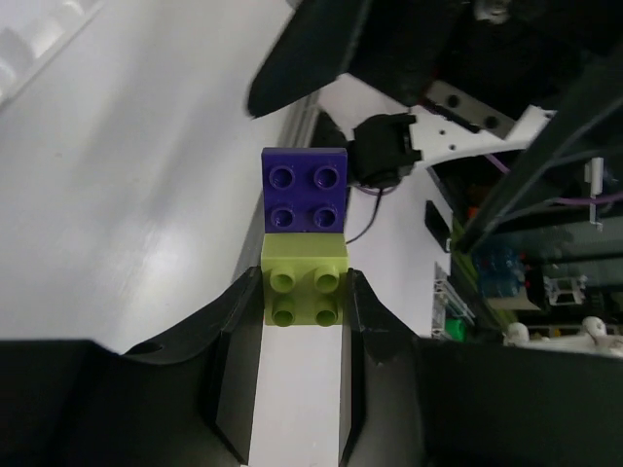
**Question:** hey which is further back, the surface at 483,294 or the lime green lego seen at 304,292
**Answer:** the surface at 483,294

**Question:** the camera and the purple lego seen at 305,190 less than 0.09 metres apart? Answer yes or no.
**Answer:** no

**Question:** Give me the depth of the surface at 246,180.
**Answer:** Estimated at 0.453 metres.

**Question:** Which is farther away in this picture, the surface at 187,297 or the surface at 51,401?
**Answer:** Looks like the surface at 187,297.

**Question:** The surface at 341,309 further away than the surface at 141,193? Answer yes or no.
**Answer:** no

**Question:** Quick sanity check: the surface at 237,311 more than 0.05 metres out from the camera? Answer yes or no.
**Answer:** yes

